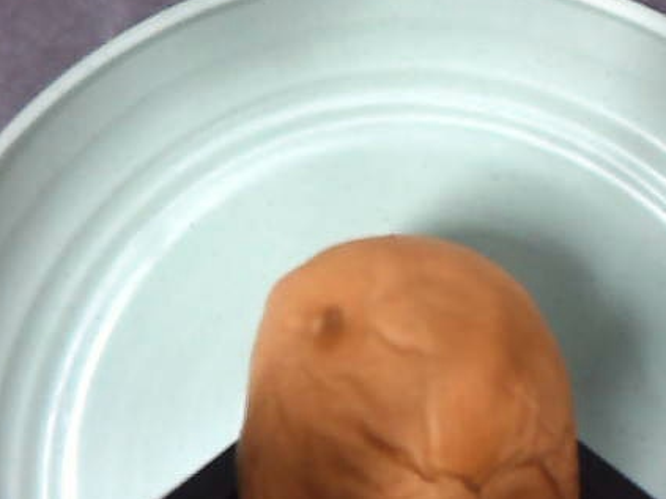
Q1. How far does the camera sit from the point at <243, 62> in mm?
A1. about 145 millimeters

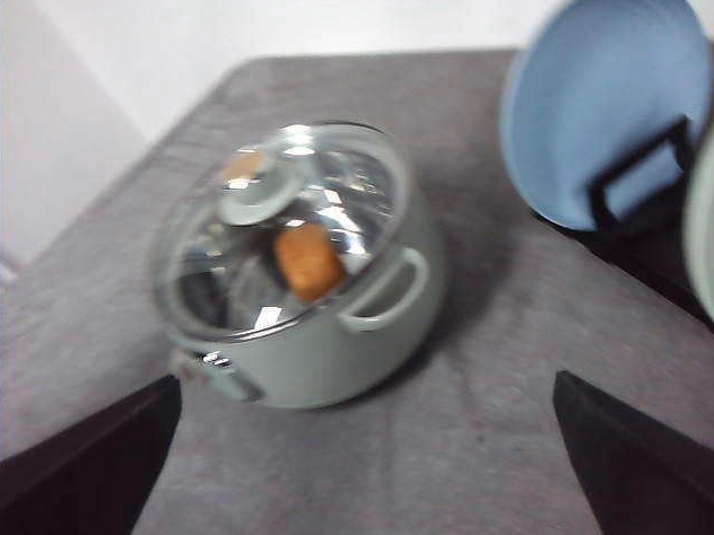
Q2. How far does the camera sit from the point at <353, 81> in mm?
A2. about 818 millimeters

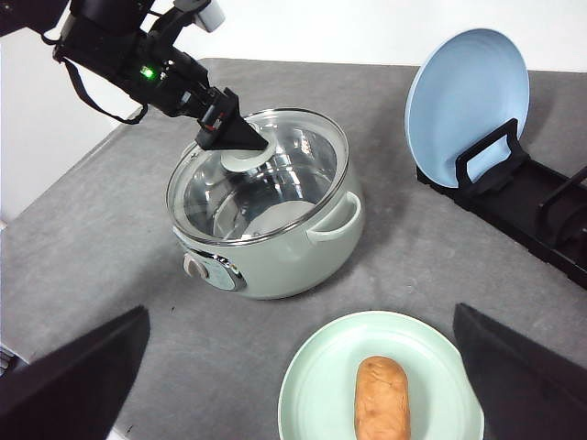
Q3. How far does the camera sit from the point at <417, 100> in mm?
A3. about 510 millimeters

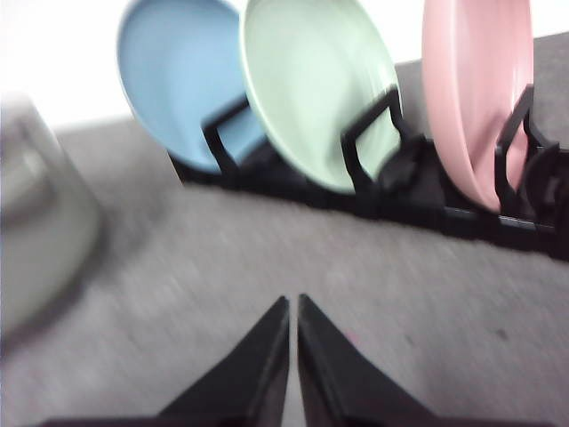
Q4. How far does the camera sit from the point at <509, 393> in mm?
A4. about 207 millimeters

